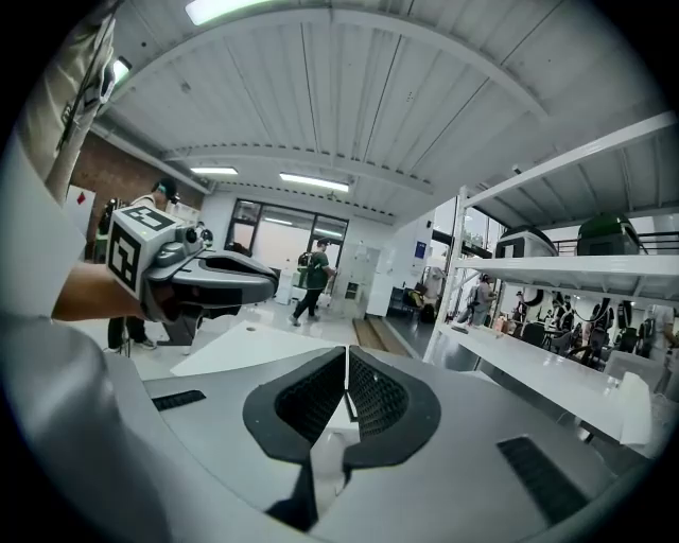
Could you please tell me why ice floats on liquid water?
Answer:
Ice floats because water expands as it freezes, making ice less dense than liquid water.
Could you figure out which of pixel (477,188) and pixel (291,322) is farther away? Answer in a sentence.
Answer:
Of pixel (477,188) and pixel (291,322), the one farther from the camera is pixel (477,188).
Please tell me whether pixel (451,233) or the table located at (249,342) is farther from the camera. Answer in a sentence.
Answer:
In terms of distance to the camera, between pixel (451,233) and the table located at (249,342) the larger belongs to pixel (451,233).
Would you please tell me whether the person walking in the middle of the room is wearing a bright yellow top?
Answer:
No, it's dark green.
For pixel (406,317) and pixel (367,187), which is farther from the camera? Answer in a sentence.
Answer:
Of pixel (406,317) and pixel (367,187), the more remote from the camera is pixel (406,317).
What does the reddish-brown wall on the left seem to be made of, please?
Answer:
It looks like brick.
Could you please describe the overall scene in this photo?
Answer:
This is a wide, fisheye view of a bright indoor workspace with a pale ribbed ceiling and strip lights. A gripper with dark textured jaws is in the foreground, and another device carrying black-and-white square markers is on the left. Several people are in the background, and white shelving stands on the right.
